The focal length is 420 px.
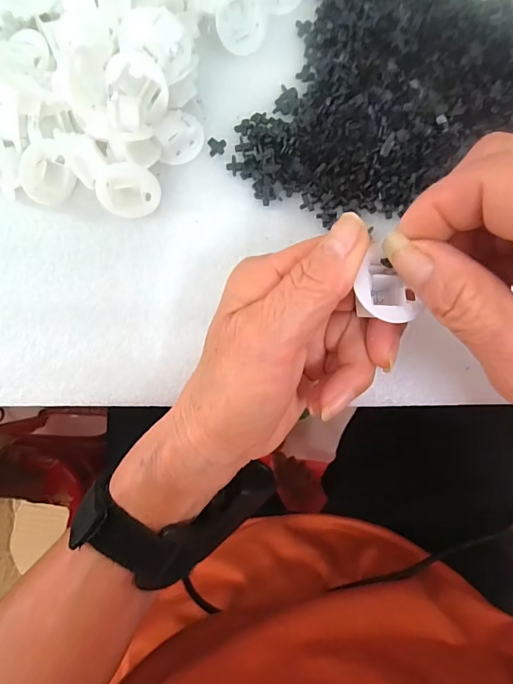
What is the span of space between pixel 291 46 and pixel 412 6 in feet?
0.235

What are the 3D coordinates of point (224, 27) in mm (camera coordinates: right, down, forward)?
(-18, -179, 241)

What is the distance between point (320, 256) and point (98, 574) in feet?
0.541

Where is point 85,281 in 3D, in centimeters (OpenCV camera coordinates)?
(-9.6, -3.4, 23.8)

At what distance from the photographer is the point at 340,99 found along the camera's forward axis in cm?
23.5

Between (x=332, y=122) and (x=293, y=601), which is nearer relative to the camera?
(x=332, y=122)

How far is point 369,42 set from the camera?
0.241 meters

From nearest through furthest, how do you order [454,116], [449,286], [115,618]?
1. [449,286]
2. [115,618]
3. [454,116]

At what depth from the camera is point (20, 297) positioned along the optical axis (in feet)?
0.775

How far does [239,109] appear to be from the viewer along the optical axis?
0.249 m

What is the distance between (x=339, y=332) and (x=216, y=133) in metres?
0.141

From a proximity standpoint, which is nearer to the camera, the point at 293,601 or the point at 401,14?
the point at 401,14

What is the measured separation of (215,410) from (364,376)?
0.066 m

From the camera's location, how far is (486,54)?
0.234 meters

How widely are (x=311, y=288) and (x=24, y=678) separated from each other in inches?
7.92

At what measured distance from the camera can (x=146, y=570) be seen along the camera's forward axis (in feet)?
0.617

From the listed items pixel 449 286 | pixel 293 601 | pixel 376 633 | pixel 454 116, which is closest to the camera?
pixel 449 286

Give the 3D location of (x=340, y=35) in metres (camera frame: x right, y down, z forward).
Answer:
(0.048, -0.176, 0.244)

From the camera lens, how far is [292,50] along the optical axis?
0.252 meters

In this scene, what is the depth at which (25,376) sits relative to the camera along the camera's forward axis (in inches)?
9.05

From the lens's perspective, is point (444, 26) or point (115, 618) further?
point (444, 26)

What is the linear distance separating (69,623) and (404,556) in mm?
253

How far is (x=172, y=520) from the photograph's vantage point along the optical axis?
0.616 feet
